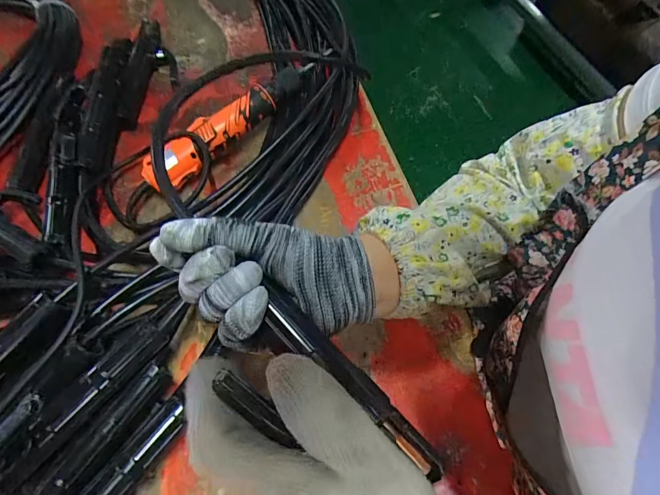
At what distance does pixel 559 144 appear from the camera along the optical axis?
0.910 feet

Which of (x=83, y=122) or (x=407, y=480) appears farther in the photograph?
(x=83, y=122)

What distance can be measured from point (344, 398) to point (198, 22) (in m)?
0.605

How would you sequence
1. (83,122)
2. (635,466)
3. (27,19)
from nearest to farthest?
(635,466)
(83,122)
(27,19)

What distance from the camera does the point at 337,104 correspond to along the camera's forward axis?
1.666 feet

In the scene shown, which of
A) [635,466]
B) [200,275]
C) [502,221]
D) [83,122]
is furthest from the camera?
[83,122]

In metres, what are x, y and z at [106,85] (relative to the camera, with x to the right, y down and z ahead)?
(-0.280, -0.204, 0.484)

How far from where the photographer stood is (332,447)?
0.568ft

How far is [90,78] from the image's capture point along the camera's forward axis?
48.8cm

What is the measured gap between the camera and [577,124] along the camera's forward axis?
272mm

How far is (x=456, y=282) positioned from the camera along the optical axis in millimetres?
263

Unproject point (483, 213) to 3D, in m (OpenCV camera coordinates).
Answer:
(0.117, -0.026, 0.293)

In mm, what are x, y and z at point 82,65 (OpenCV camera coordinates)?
(-347, -255, 541)

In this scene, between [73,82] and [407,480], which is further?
[73,82]

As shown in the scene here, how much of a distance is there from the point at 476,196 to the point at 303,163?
0.231 metres

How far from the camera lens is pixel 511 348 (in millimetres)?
238

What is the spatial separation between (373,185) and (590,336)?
0.328 meters

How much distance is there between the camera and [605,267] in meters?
0.188

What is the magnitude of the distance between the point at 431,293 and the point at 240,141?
33.9 centimetres

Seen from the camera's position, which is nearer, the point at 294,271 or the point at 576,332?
the point at 576,332

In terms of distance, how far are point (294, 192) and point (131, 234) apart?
198 millimetres

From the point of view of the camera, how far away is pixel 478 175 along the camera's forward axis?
0.322 m

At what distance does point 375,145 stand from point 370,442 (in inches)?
15.78
